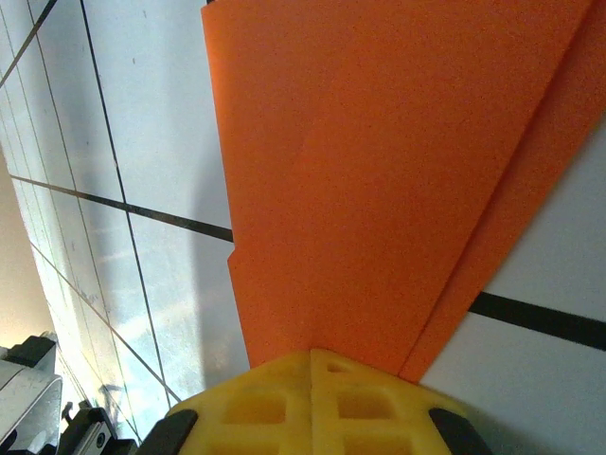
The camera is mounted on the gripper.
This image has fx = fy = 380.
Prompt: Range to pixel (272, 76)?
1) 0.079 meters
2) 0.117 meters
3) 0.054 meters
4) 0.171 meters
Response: 1

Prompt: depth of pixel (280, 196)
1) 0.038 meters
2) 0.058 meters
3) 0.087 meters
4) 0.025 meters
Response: 3

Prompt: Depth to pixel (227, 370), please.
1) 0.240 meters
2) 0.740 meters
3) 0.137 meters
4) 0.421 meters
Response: 3

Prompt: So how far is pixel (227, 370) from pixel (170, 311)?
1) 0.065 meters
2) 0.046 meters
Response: 2

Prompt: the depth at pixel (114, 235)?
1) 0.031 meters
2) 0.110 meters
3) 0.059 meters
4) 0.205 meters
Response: 4

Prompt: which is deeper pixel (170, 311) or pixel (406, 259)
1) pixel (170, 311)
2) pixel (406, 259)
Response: 1

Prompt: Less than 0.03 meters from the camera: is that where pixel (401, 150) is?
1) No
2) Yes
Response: 1

